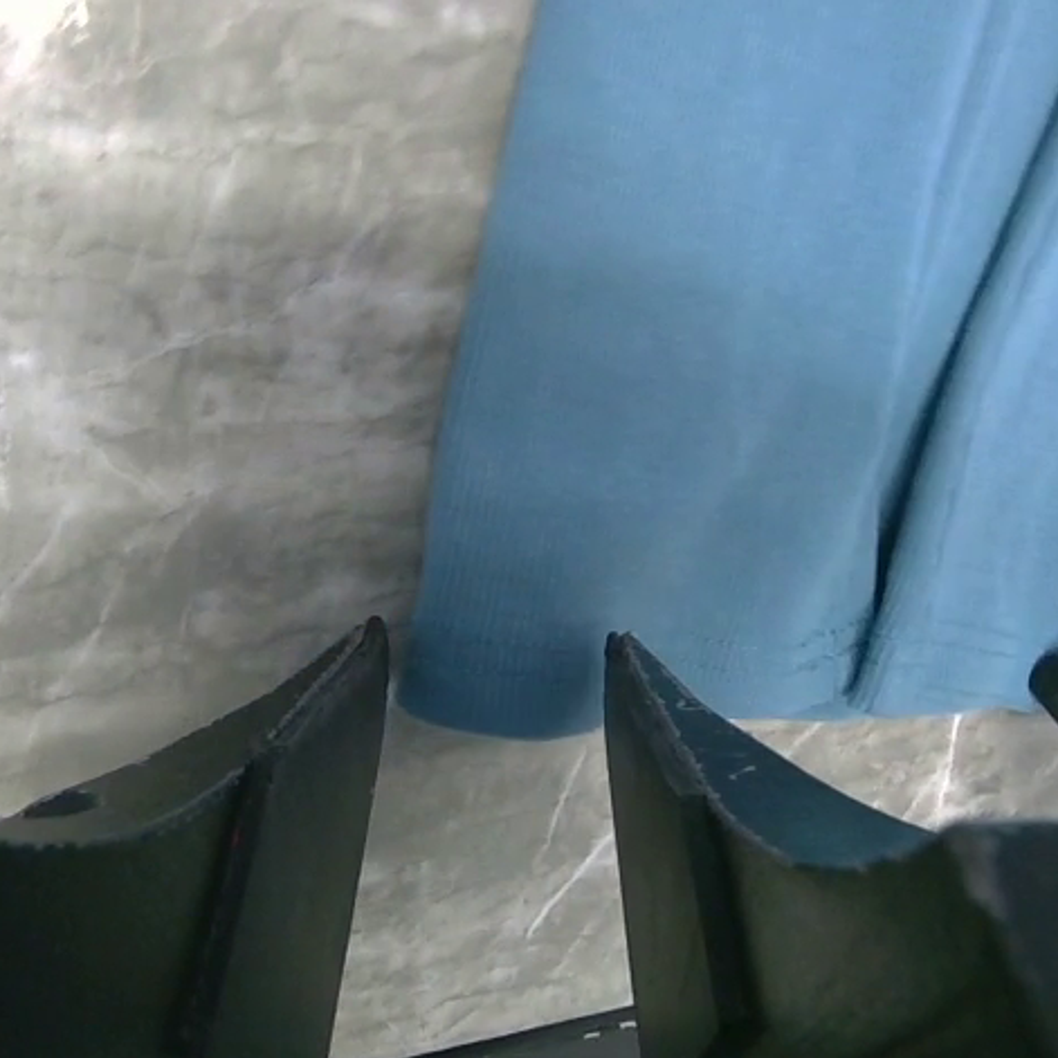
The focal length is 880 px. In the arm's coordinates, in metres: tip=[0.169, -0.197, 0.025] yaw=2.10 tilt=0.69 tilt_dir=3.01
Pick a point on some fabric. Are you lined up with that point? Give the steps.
Fabric: at (854, 281)
Where the gripper would land if lowered straight down: (467, 622)
Gap right in the image ≈ 0.077 m
Gap up in the image ≈ 0.058 m
Image right, in the arm's axes = (cos(yaw), sin(yaw)) = (cos(2.10), sin(2.10)) = (-0.505, 0.863)
Image up, in the arm's axes = (-sin(yaw), cos(yaw)) = (-0.863, -0.505)
Move = gap right * image right + gap up * image up = 0.077 * (-0.505, 0.863) + 0.058 * (-0.863, -0.505) = (-0.089, 0.037) m
New position = tip + move = (0.169, -0.197) + (-0.089, 0.037) = (0.080, -0.160) m
Distance to move = sqrt((-0.089)^2 + 0.037^2) = 0.096 m
Lined up (within 0.02 m)? 0.096 >= 0.02, so no
